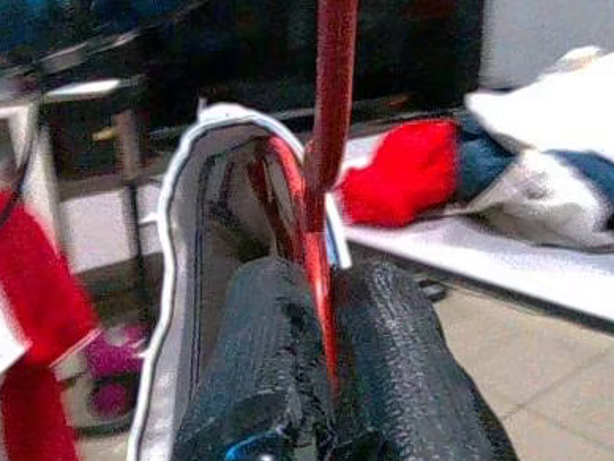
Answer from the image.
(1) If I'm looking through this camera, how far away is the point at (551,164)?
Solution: roughly 74.3 centimetres
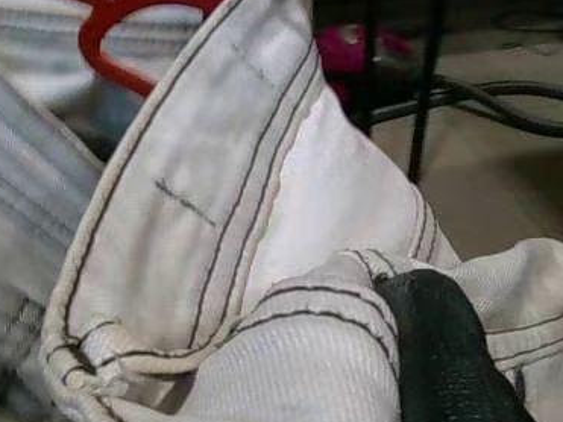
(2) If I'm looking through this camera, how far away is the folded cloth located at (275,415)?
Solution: roughly 5.8 centimetres
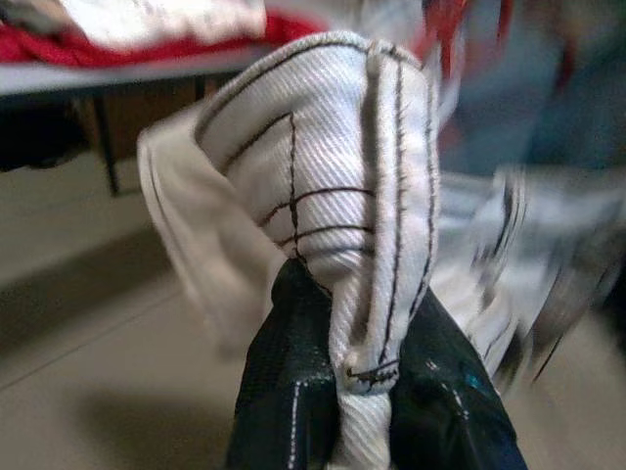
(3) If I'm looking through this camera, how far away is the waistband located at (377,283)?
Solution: roughly 5.9 centimetres
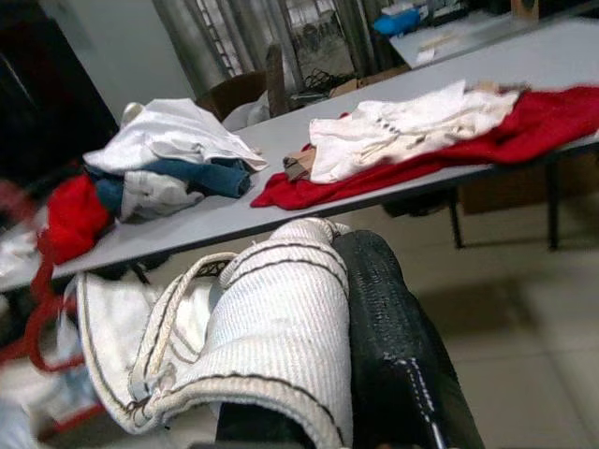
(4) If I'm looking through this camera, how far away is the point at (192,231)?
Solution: roughly 69.3 centimetres
